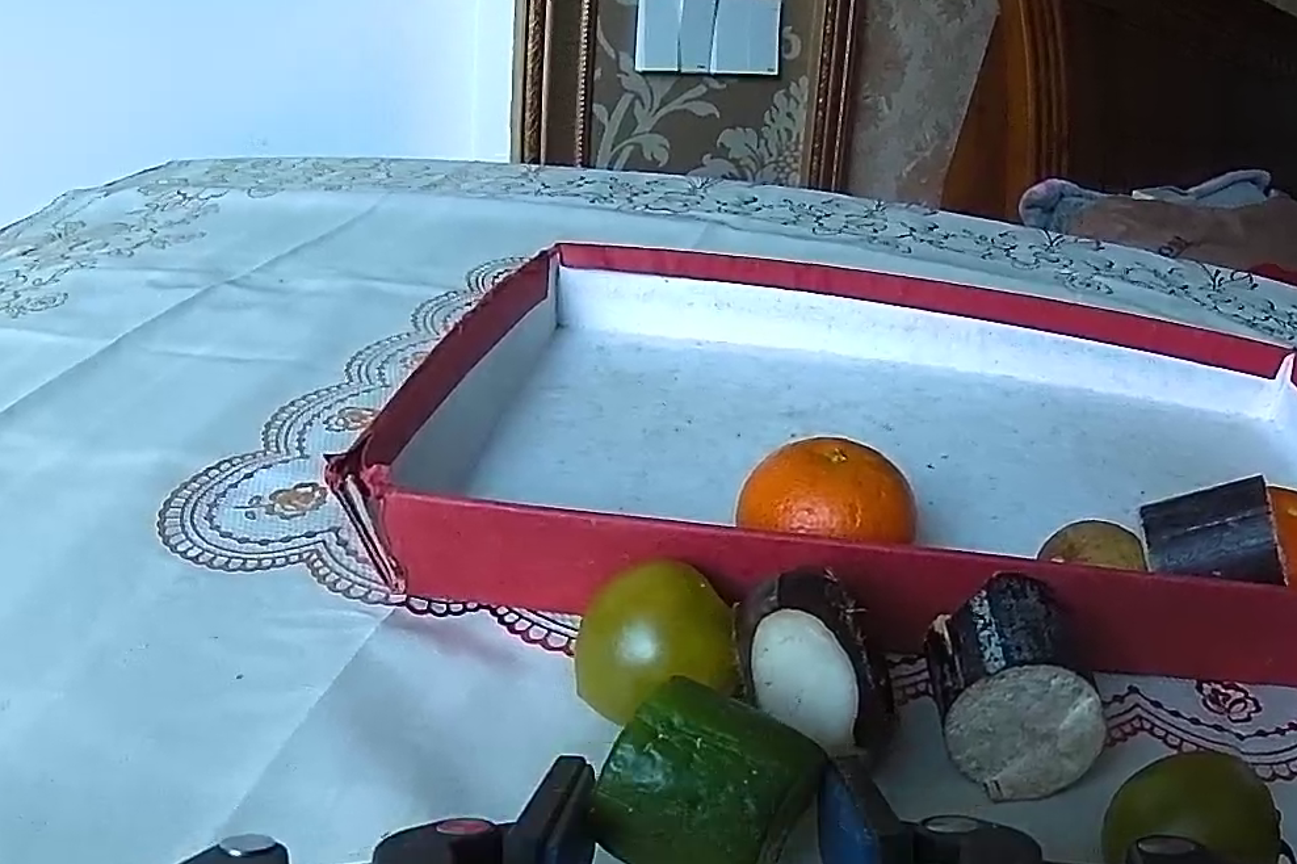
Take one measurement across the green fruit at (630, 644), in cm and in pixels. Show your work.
True size ≈ 3.3 cm
Edge pixels: (574, 659), (734, 617)
Size in the image = √((734 - 574)² + (659 - 617)²) = 165 px
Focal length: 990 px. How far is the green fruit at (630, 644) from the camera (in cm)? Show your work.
Depth = focal length · true size / size in the image = 990 · 3.3 / 165 = 19.8 cm
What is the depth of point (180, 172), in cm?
65.1
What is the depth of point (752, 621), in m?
0.183
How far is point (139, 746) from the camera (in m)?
0.179
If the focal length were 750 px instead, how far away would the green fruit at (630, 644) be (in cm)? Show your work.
Depth = focal length · true size / size in the image = 750 · 3.3 / 165 = 15.0 cm
